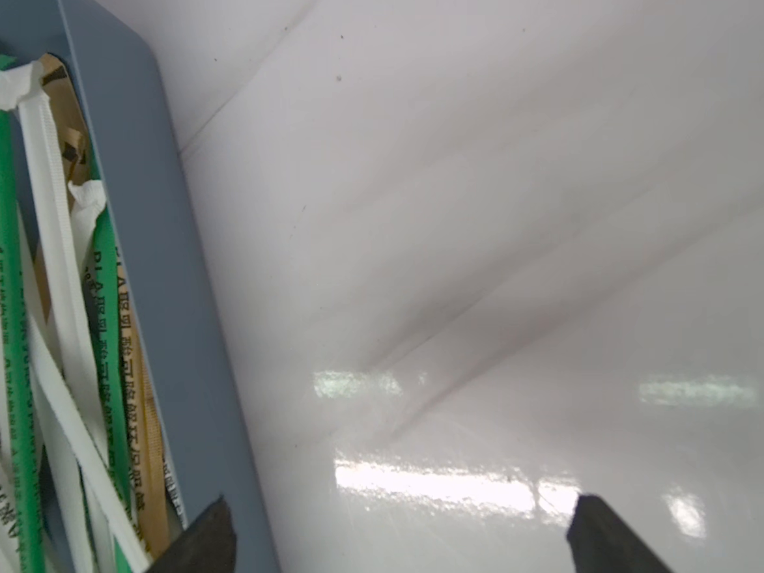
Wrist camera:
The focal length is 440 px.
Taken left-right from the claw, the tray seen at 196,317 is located 7.4 centimetres left.
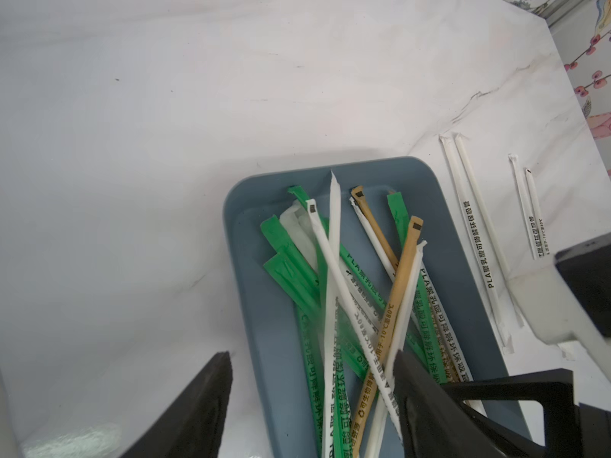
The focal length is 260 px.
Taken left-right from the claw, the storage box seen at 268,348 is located 3.2 centimetres left.
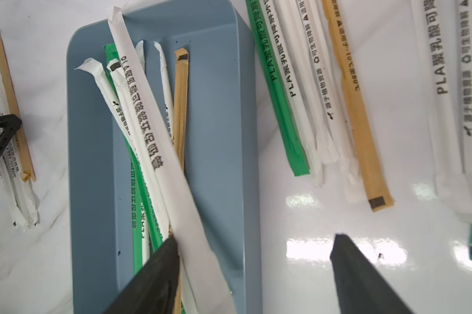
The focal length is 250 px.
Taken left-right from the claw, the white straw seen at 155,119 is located 4.7 centimetres left.
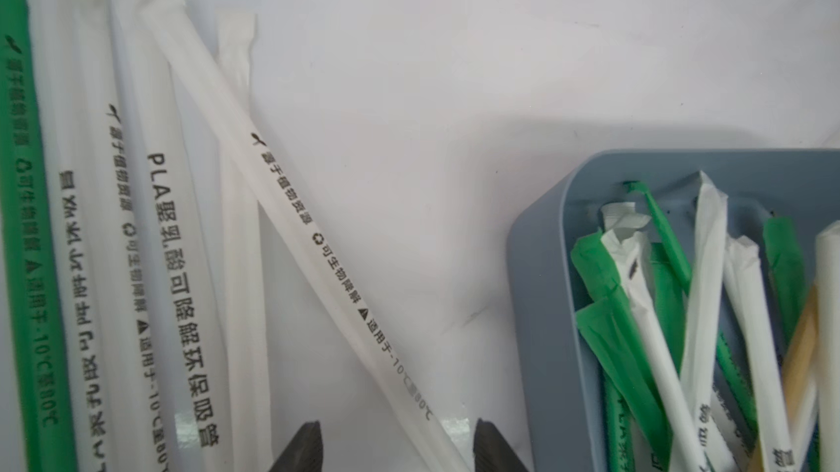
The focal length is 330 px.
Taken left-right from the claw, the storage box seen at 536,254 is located 4.8 centimetres right.
